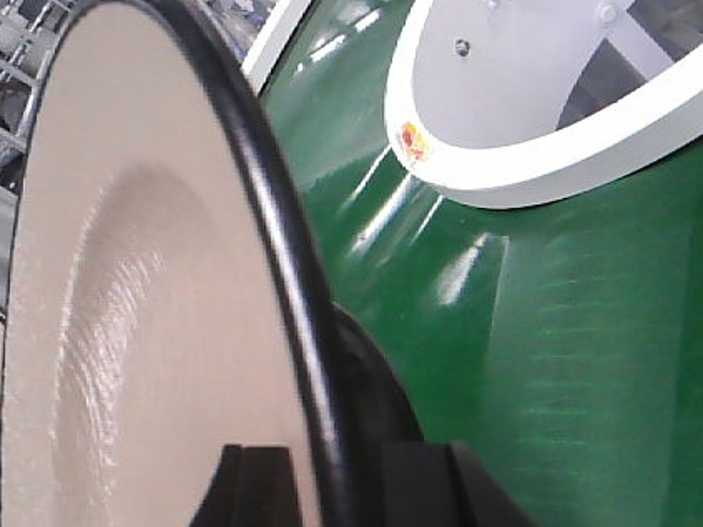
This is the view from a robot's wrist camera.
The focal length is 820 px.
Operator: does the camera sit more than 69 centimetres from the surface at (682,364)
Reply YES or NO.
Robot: NO.
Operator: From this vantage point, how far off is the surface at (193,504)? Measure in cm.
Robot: Roughly 18.2 centimetres.
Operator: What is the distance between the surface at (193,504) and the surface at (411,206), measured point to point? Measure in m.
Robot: Roughly 0.633 metres.
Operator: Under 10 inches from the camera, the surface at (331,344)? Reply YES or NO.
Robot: YES.
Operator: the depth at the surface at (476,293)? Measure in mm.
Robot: Roughly 646 millimetres.
